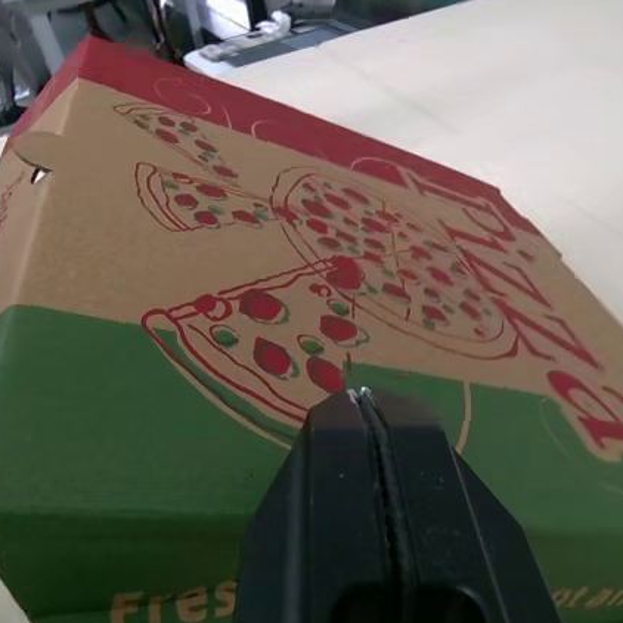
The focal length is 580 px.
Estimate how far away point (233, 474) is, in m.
0.091
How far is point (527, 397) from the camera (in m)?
0.152
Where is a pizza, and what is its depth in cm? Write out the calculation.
Location: (397, 267)
Endpoints: (273, 194), (514, 336)
Apparent size = √((514 - 273)² + (336 - 194)²) = 280 px
Real size ≈ 8.6 cm
Depth = focal length × real size / apparent size = 580 × 8.6 / 280 = 17.8 cm
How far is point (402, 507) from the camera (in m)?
0.066
